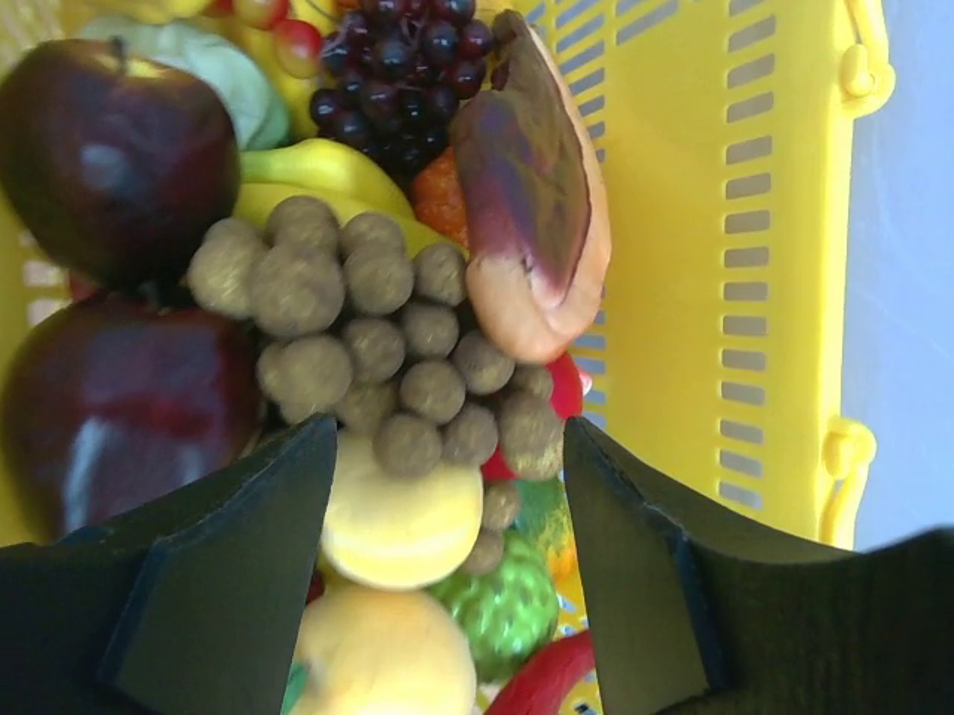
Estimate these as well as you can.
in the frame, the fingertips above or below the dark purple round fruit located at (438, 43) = Below.
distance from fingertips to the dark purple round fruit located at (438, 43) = 0.193 meters.
